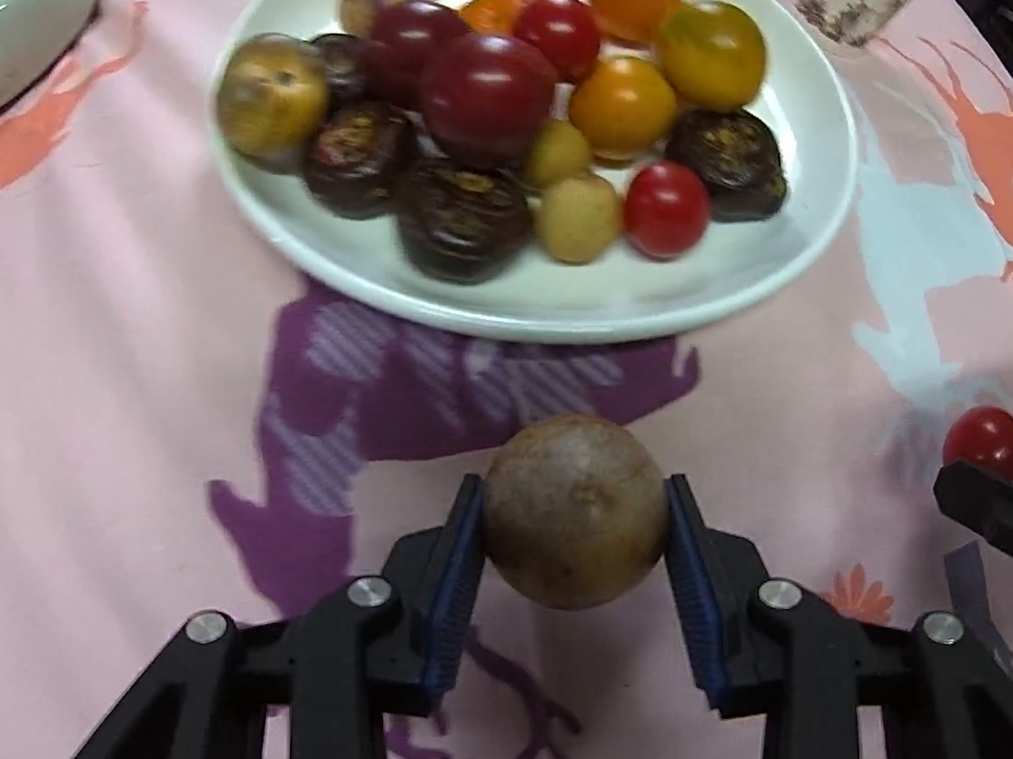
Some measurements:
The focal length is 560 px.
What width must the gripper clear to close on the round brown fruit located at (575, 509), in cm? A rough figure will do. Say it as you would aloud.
four centimetres
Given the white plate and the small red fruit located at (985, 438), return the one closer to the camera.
the small red fruit
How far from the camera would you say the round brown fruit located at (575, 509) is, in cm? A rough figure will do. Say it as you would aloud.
ten centimetres
